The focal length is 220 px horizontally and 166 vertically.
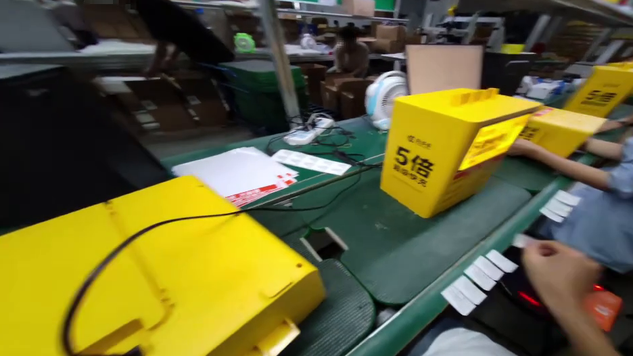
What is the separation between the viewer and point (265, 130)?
6.350 ft

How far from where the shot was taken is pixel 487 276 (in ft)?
1.131

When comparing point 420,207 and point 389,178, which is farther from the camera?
point 389,178

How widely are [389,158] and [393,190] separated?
119 mm

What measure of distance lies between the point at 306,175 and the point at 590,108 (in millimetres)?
1497

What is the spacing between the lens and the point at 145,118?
2.707 meters

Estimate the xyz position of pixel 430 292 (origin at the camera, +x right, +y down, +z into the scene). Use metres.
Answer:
(0.193, 0.261, 0.340)

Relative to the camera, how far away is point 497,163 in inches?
17.53

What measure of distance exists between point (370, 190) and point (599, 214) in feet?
2.569

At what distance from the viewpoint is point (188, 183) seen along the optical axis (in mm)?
419

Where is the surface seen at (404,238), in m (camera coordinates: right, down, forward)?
(0.194, 0.175, 0.447)

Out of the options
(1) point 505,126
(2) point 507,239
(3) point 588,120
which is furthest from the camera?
(3) point 588,120

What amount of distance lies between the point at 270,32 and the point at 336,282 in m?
0.913

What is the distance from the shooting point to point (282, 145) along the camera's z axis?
862mm

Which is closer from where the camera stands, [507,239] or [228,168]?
[507,239]

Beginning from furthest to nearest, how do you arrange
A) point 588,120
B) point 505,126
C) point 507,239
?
point 588,120, point 507,239, point 505,126

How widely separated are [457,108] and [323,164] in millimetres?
431

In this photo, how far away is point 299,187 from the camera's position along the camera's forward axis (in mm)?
624

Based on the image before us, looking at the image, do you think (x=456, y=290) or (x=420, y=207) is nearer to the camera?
(x=456, y=290)

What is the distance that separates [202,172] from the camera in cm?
75.5

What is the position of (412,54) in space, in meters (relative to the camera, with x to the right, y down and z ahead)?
(0.343, -0.588, 0.718)

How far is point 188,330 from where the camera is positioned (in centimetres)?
21.5

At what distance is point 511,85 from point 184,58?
106.08 inches
